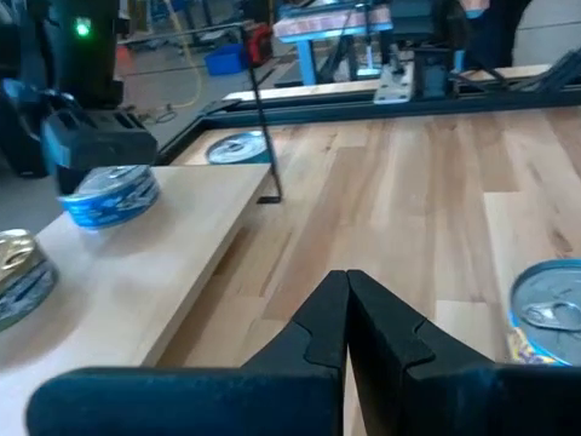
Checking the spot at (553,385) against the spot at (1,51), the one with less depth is the spot at (553,385).
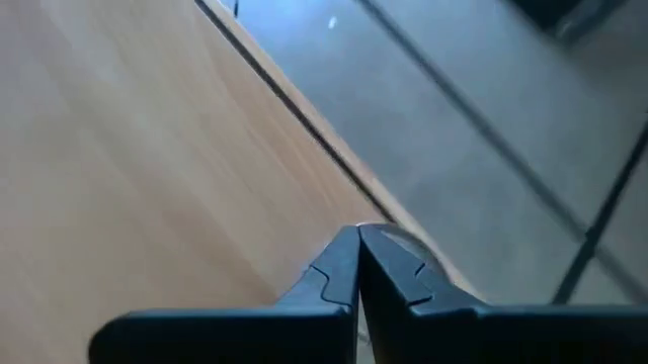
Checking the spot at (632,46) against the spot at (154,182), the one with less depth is the spot at (154,182).
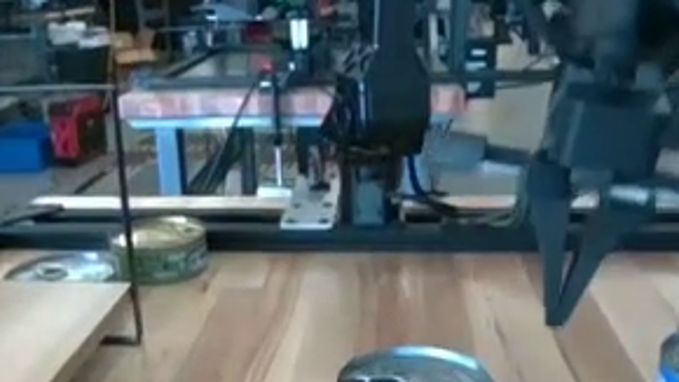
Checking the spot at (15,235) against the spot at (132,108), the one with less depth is the spot at (15,235).
